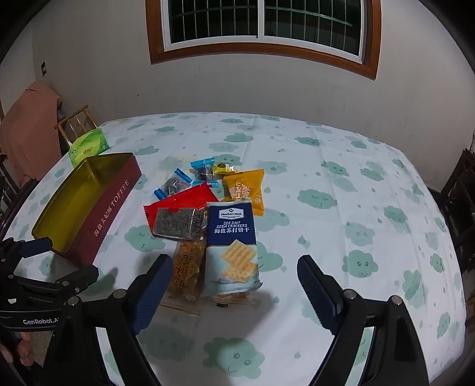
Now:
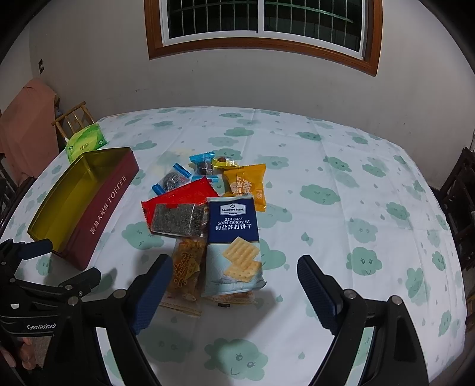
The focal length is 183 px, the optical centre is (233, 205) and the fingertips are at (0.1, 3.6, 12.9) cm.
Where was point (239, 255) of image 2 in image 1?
[237, 257]
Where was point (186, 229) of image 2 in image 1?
[187, 232]
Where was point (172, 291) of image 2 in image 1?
[172, 291]
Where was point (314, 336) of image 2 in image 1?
[311, 337]
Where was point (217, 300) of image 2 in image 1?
[216, 300]
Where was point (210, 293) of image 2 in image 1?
[209, 293]
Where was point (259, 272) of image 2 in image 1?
[255, 273]
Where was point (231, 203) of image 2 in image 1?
[230, 208]
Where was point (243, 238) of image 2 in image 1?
[241, 241]
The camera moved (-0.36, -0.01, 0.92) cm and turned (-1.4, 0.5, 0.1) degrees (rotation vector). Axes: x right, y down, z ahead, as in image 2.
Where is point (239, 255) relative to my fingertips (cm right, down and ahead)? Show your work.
Same point in image 1: (237, 257)
Lens distortion: small
Corrected for the turn = (237, 257) rotated by (1.4, -0.5, -0.1) degrees = (235, 252)
Disparity in x = 235 - 239 = -4 px, too small to triangulate
Depth ~ 17.2 cm
Right of the camera ~ 0.6 cm
Down from the camera ~ 4.9 cm
Offset = (right, down, depth) - fingertips = (0.6, 4.9, 17.2) - (0.1, 3.6, 12.9) = (0.5, 1.3, 4.3) cm
Between the fingers? no
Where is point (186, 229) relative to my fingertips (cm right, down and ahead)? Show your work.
Same point in image 1: (187, 232)
Lens distortion: small
Corrected for the turn = (187, 232) rotated by (1.4, -0.5, -0.1) degrees = (185, 228)
Disparity in x = 185 - 186 = -1 px, too small to triangulate
Depth ~ 19.7 cm
Right of the camera ~ -5.2 cm
Down from the camera ~ 2.7 cm
Offset = (right, down, depth) - fingertips = (-5.2, 2.7, 19.7) - (0.1, 3.6, 12.9) = (-5.3, -0.9, 6.8) cm
Between the fingers? no
